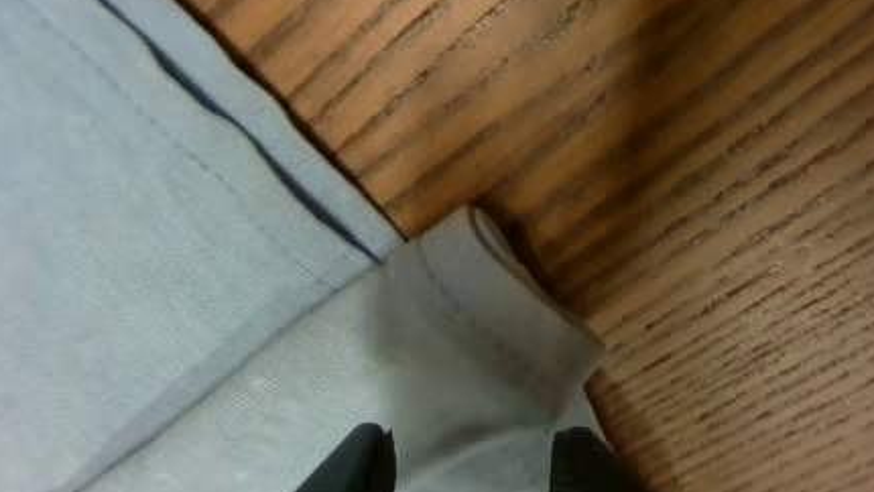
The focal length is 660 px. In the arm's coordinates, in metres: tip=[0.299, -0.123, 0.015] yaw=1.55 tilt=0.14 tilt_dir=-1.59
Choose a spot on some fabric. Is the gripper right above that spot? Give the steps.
Fabric: pixel (125, 324)
Where the gripper would land: (485, 379)
Error right in the picture ≈ -0.071 m
Error up in the picture ≈ 0.000 m
Picture right, in the arm's axes = (cos(yaw), sin(yaw)) = (cos(1.55), sin(1.55)) = (0.021, 1.000)
Picture up, in the arm's axes = (-sin(yaw), cos(yaw)) = (-1.000, 0.021)
Move = error right · picture right + error up · picture up = -0.071 · (0.021, 1.000) + 0.000 · (-1.000, 0.021) = (-0.001, -0.071) m
Target = tip + move = (0.299, -0.123) + (-0.001, -0.071) = (0.298, -0.194) m
Distance to move = √((-0.001)² + (-0.071)²) = 0.071 m
Lined up (within 0.02 m)? 0.071 ≥ 0.02, so no
